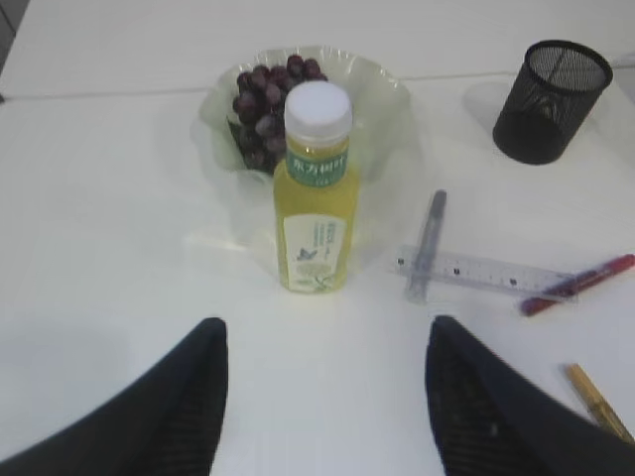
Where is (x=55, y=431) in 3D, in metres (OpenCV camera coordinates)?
(-0.196, 0.157, 0.368)

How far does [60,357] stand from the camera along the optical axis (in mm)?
400

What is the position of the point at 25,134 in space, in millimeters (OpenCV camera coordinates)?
(-319, -96, 539)

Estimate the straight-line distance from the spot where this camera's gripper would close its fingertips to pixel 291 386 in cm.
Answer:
29.1

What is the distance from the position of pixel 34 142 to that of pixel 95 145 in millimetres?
66

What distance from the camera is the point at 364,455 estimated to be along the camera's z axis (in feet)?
1.201

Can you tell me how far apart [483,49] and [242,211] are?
0.400m

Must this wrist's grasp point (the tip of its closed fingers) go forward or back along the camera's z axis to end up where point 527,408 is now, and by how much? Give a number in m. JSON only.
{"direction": "back", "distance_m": 0.042}

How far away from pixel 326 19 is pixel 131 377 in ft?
1.705

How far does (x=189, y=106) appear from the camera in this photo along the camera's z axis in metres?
0.572

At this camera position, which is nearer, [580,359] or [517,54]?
[580,359]

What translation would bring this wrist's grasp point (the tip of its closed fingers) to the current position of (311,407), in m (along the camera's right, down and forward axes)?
(-0.007, 0.114, 0.264)

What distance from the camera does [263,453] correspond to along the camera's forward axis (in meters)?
0.365

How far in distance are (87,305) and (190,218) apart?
12.0 centimetres

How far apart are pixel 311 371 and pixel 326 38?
44.6 cm

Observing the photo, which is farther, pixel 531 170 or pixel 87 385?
pixel 531 170

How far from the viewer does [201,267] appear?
17.75 inches

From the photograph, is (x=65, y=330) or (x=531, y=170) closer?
(x=65, y=330)

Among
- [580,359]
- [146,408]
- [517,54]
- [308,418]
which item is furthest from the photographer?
[517,54]

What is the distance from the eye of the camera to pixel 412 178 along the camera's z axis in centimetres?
51.9

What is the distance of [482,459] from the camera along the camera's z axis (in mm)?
85

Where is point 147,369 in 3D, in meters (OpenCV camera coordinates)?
(-0.137, 0.119, 0.397)

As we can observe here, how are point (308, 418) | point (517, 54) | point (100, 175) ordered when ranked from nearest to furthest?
1. point (308, 418)
2. point (100, 175)
3. point (517, 54)

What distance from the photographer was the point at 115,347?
406 mm

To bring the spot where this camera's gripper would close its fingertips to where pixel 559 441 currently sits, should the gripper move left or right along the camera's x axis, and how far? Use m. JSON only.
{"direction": "right", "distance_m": 0.032}

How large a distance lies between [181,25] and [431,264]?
46.6 cm

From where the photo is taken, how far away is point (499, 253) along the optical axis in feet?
1.536
